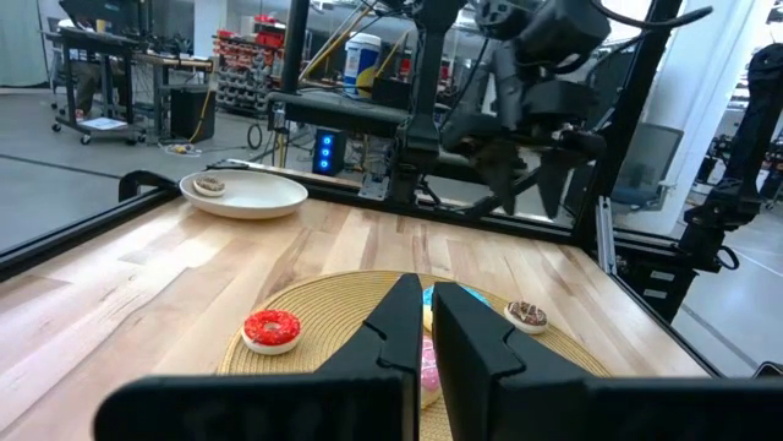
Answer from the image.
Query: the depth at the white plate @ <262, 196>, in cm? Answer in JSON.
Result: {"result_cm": 66.0}
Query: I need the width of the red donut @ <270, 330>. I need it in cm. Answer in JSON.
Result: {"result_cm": 4.7}
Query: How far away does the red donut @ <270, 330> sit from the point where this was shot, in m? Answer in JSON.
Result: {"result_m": 0.331}
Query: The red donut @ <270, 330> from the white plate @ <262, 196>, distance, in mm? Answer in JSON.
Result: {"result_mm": 374}
